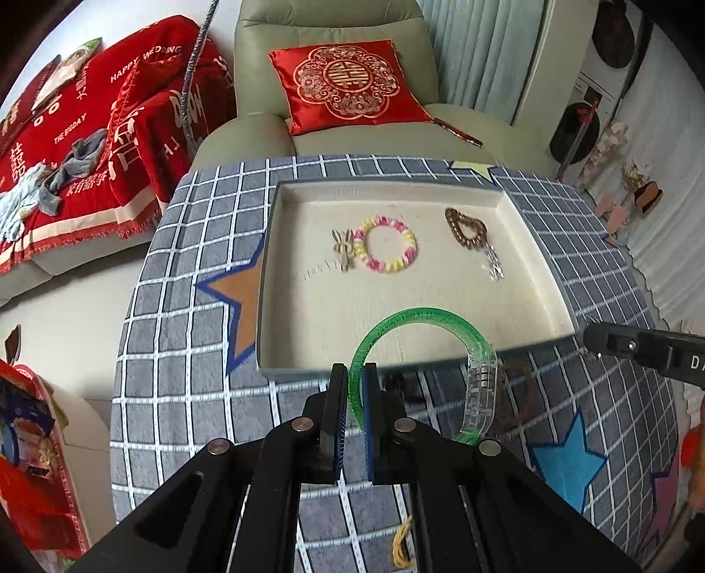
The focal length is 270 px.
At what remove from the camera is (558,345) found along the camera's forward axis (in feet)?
0.755

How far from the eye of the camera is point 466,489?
0.060 meters

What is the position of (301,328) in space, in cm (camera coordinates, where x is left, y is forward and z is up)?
(4.5, 22.3, -2.2)

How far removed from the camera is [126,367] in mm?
187

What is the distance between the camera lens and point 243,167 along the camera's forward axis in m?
0.345

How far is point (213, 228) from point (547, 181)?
1.907ft

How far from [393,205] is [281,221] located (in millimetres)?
132

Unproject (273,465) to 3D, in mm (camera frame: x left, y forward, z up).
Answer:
(22, 60, -43)

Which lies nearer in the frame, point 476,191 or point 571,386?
point 571,386

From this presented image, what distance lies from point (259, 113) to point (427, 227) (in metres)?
0.830

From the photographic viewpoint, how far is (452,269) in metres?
0.263

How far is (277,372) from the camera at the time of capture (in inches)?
6.90

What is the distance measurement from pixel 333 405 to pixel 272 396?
4.98 inches

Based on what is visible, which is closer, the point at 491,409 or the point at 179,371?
the point at 491,409

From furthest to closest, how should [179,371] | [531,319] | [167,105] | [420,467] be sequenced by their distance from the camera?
[167,105]
[531,319]
[179,371]
[420,467]

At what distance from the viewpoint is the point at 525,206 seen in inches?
13.67

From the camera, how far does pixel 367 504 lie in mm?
158

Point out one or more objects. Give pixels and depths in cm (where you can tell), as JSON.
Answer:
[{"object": "grey-green armchair", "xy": [264, 88], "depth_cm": 67.0}, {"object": "silver tassel", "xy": [494, 264], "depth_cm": 27.3}, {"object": "red cushion", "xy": [348, 83], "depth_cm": 59.0}, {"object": "green translucent bangle", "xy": [422, 314]}, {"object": "small wooden rabbit charm", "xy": [342, 249], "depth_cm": 26.3}, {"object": "beige jewelry tray", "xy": [309, 193], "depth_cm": 29.3}]
